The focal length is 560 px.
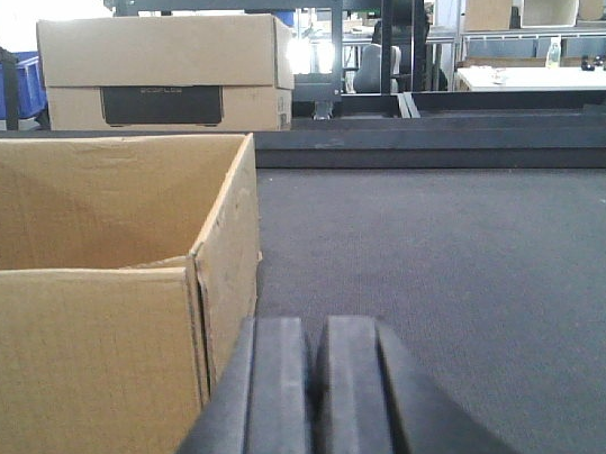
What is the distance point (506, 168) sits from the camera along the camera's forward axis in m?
1.026

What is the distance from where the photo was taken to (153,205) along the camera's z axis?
24.47 inches

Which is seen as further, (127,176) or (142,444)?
(127,176)

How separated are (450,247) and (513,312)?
162 millimetres

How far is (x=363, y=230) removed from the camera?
798mm

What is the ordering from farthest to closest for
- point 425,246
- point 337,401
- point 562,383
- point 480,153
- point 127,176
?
point 480,153 > point 425,246 > point 127,176 > point 562,383 > point 337,401

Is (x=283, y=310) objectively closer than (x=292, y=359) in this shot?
No

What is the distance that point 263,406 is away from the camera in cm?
8.4

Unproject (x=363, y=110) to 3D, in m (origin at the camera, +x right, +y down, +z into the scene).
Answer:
(0.199, -0.382, 1.806)

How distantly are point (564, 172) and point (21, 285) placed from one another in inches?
35.62

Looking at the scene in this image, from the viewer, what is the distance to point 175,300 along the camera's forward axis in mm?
307

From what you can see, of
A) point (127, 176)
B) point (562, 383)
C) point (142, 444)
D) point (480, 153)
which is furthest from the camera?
point (480, 153)

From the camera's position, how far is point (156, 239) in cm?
64.0

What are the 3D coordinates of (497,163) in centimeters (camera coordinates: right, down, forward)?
(36.7, -12.0, 104.4)

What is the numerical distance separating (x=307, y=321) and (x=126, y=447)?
0.278 meters

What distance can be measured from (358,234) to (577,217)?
322 millimetres

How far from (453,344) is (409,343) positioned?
0.043m

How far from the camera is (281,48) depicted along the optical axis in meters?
1.113

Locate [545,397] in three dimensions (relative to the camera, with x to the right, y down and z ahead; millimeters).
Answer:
(207, 145, 482)

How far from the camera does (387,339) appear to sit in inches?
3.96

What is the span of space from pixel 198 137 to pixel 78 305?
31.3 centimetres

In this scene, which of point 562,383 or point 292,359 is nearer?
point 292,359

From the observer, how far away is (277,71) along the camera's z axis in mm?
1074
